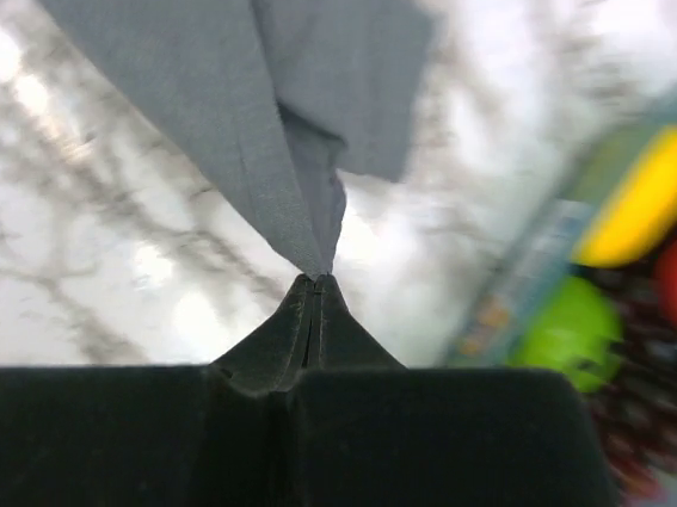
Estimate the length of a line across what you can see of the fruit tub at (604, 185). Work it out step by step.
Physical size ≈ 7.1 cm
Opposite edges: (555, 197), (633, 262)
Size in the image = √((633 − 555)² + (262 − 197)²) = 102 px
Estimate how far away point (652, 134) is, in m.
0.262
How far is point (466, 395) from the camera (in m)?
0.033
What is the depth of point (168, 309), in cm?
32.6
